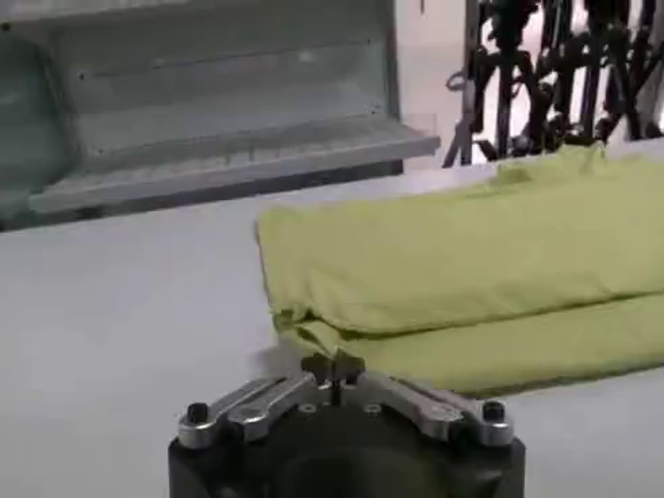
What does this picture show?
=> A black and silver gripper is in front of a folded yellow-green cloth on a white table, with a grey shelf-like structure and dark metal equipment in the background.
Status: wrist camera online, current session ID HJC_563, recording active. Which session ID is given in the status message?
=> HJC_563
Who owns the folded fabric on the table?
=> I can't tell from the photo who owns it.
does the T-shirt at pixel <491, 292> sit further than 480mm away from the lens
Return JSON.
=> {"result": false}
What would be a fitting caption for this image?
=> A robot gripper reaches toward a folded yellow-green cloth on a white table.
